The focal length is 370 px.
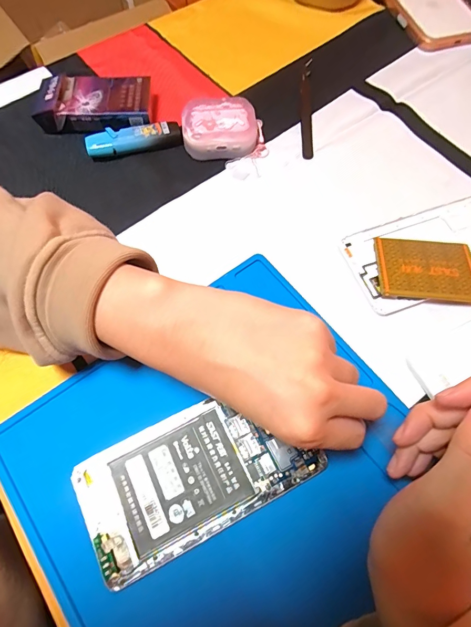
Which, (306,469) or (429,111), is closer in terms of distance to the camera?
(306,469)

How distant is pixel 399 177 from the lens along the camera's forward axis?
32.6cm

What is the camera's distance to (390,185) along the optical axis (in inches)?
12.66

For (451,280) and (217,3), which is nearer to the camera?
(451,280)

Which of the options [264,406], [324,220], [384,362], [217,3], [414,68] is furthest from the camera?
[217,3]

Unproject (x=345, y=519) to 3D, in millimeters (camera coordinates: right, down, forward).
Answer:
(65, 121, 219)

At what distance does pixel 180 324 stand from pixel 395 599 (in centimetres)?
15.8

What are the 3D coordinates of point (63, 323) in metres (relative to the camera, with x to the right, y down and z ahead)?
(-0.090, 0.005, 0.195)

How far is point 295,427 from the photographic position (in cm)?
17.2

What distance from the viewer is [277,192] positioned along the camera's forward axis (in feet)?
1.053

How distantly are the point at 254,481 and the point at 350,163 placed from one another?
277 mm

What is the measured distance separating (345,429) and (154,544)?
0.126 metres

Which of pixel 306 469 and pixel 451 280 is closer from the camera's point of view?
pixel 306 469

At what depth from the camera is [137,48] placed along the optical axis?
0.389m

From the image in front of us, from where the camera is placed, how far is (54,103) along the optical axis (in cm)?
33.0

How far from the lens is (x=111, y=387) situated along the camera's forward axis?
254 mm

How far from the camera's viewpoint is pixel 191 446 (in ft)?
0.762

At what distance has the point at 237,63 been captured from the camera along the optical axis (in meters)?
0.430

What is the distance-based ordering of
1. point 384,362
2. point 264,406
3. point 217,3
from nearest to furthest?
point 264,406 < point 384,362 < point 217,3

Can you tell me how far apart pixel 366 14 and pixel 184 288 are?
0.441 m

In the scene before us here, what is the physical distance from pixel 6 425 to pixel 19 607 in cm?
15.4

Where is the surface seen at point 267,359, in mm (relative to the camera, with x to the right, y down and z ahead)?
(16, 22, 179)

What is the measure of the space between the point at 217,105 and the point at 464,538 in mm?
345
